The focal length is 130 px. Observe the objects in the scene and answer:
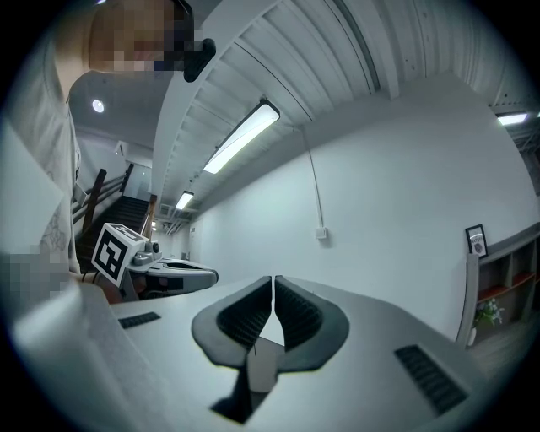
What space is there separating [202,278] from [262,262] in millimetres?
1265

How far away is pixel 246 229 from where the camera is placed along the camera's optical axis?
1664 millimetres

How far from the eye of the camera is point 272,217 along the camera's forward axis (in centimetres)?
138.1

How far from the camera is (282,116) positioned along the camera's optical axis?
3.989 ft

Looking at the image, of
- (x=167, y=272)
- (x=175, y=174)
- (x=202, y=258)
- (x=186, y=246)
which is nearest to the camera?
(x=167, y=272)

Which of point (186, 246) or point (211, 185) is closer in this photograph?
point (211, 185)

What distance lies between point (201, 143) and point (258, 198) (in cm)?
112.3

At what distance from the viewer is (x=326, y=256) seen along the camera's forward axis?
2.989 feet

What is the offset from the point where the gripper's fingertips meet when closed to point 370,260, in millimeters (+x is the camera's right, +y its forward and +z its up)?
(667, 589, -250)

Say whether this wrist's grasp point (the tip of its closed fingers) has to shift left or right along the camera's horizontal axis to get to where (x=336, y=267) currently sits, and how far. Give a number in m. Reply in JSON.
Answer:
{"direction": "right", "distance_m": 0.487}

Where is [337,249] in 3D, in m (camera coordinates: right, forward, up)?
(0.493, 0.868, -0.257)

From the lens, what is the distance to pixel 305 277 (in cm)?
99.1

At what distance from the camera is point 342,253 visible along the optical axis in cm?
83.5

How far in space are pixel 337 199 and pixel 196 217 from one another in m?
3.707

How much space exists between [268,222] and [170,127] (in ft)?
5.459

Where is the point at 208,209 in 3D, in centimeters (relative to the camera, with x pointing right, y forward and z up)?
(-147.2, 282.2, 11.9)

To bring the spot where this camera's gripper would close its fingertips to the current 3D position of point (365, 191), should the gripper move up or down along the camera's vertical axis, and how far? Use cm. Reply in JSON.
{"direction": "up", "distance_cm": 21.8}

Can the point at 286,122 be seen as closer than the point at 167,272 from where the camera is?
No

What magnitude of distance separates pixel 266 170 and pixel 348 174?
1.024 meters

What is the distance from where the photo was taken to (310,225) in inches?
41.80

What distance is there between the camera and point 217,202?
8.301 ft

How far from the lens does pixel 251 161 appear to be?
1.913m

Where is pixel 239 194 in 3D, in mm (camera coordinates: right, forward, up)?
(-509, 1966, 320)

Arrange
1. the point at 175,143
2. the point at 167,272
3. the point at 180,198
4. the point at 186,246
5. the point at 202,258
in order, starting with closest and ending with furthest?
1. the point at 167,272
2. the point at 175,143
3. the point at 180,198
4. the point at 202,258
5. the point at 186,246

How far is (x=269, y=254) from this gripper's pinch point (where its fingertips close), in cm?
126.0

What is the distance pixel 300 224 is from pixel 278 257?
40.5cm

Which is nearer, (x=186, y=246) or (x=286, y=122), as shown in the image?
(x=286, y=122)
